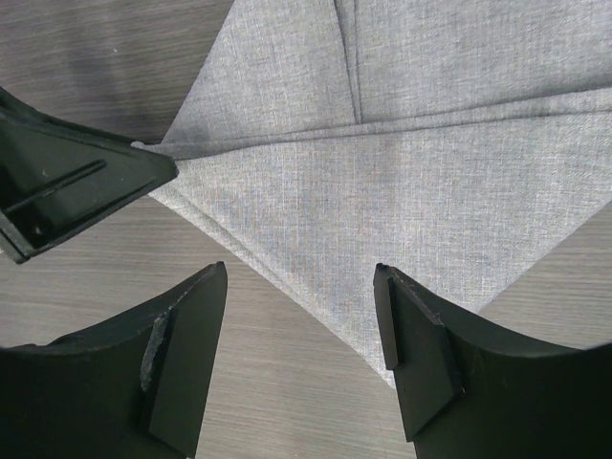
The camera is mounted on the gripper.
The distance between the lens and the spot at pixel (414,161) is 8.7 inches.
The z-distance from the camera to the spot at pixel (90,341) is 2.8 inches.
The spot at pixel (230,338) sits 11.9 inches from the camera.
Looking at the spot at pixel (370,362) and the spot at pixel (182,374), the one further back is the spot at pixel (370,362).
